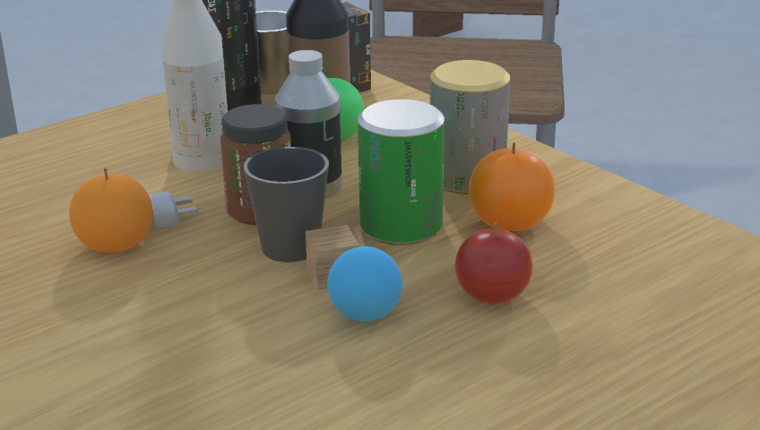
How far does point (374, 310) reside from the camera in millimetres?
877

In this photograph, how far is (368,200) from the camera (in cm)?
100.0

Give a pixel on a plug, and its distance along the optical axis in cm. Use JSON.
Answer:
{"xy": [168, 209], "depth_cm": 103.3}

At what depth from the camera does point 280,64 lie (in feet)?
4.275

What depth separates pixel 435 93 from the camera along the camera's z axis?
1.065m

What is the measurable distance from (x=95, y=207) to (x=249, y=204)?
13.7 cm

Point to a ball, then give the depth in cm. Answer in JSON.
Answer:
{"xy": [365, 284], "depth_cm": 86.9}

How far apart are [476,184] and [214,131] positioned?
28.2 cm

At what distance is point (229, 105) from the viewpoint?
123.4cm

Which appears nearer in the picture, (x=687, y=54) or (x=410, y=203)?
(x=410, y=203)

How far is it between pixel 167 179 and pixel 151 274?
18.1cm

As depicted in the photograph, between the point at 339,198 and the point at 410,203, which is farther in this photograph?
the point at 339,198

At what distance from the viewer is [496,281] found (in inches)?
35.15

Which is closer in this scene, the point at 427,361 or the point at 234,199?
the point at 427,361

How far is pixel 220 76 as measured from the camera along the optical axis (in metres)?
1.119

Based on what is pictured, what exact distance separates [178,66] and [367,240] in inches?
10.00

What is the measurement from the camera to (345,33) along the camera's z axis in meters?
1.210

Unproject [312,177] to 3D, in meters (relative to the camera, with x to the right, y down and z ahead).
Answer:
(-0.055, -0.030, 0.948)

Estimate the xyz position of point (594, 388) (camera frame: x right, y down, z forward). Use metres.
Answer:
(0.153, 0.124, 0.825)
